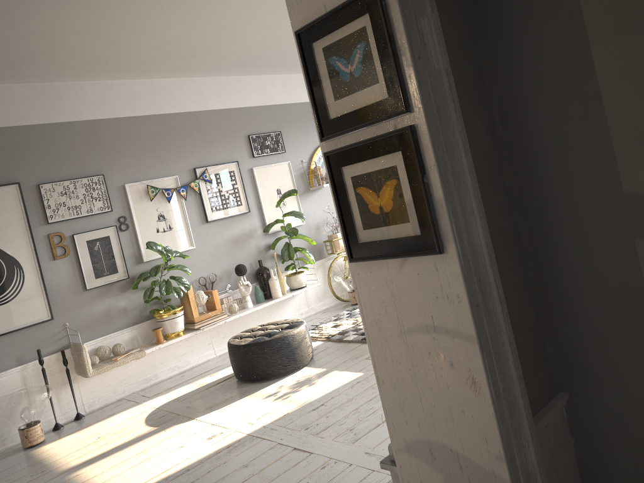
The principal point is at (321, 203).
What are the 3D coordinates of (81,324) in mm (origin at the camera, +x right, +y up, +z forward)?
(-2180, -1100, 5042)

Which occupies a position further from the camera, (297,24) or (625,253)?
(297,24)

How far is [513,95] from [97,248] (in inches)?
175

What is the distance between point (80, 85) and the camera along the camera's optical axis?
17.5ft

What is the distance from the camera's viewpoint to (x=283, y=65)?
21.8 ft

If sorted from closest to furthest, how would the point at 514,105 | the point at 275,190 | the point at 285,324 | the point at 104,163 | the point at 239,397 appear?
the point at 514,105 → the point at 239,397 → the point at 285,324 → the point at 104,163 → the point at 275,190

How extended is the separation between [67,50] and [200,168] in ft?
6.40

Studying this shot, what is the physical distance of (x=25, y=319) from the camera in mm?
4726

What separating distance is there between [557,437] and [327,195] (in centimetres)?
563

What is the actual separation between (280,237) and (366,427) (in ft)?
11.2

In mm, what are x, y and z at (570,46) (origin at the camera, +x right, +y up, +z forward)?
(716, 454, 1606)

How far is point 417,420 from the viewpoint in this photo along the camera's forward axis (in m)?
1.71

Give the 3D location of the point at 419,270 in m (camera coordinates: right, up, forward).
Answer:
(0.28, -0.19, 1.59)

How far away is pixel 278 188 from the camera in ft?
22.1

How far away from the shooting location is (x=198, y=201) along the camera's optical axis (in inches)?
237

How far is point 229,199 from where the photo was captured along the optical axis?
6.25 meters

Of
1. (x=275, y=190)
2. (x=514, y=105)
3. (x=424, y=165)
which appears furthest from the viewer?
(x=275, y=190)

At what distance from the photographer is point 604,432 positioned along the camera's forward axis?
1.75 m

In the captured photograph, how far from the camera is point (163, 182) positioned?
576 centimetres

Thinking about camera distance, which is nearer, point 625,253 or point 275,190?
point 625,253

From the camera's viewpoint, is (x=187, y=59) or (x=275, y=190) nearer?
(x=187, y=59)

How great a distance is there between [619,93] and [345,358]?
363cm

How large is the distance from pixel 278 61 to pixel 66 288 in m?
3.29
